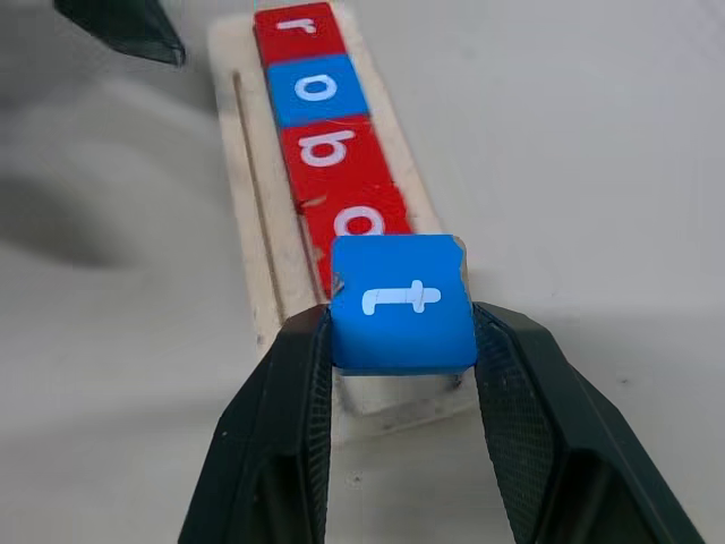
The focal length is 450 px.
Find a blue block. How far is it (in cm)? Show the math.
Location: (313, 90)
Edge pixels: (270, 97), (359, 81)
Size in the image = sqrt((359 - 270)**2 + (97 - 81)**2) = 90 px
Physical size ~ 2.8 cm
Distance from the camera = focal length * physical size / size in the image = 450 * 2.8 / 90 = 14.0 cm
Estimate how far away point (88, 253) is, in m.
0.130
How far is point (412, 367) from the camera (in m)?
0.091
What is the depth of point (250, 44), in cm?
16.3
